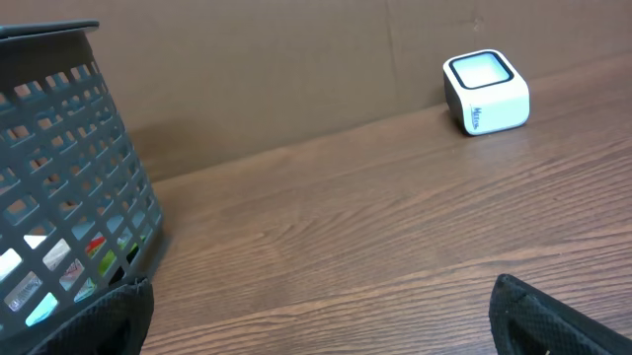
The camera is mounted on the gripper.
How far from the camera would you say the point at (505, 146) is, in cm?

Depth: 43.0 cm.

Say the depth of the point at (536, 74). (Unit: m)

I'd say 0.590 m.

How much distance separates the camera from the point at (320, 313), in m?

Approximately 0.286 m.

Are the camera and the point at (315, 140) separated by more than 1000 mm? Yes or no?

no

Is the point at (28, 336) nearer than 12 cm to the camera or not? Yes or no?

yes

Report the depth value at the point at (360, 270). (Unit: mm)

That's 315 mm.

